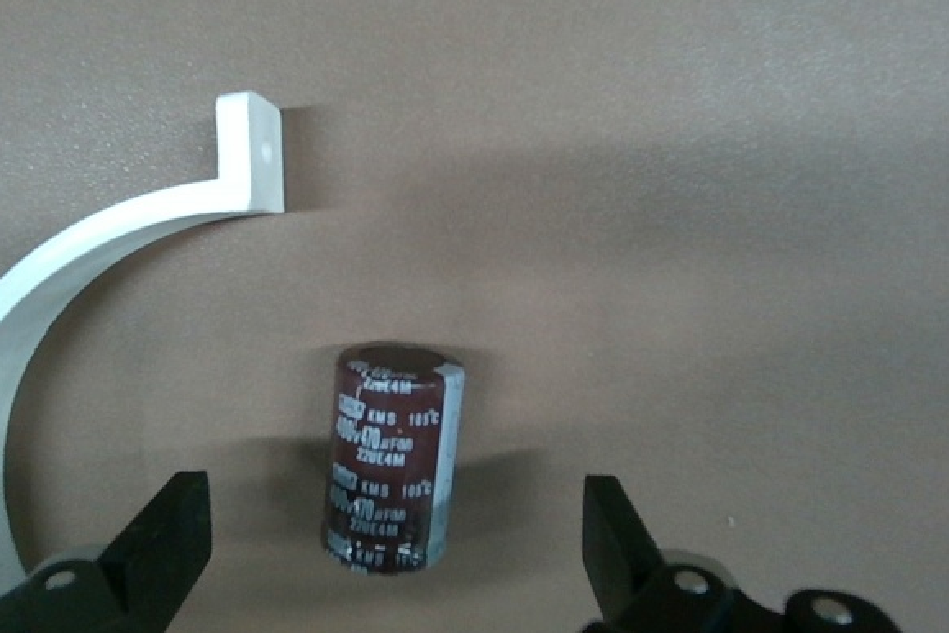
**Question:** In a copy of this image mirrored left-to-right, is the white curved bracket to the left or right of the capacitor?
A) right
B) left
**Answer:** A) right

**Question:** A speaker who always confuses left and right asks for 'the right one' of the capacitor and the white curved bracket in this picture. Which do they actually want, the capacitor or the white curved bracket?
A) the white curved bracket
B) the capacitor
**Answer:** A) the white curved bracket

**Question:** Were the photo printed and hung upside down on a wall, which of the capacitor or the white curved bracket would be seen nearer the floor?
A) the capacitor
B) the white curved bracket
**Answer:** B) the white curved bracket

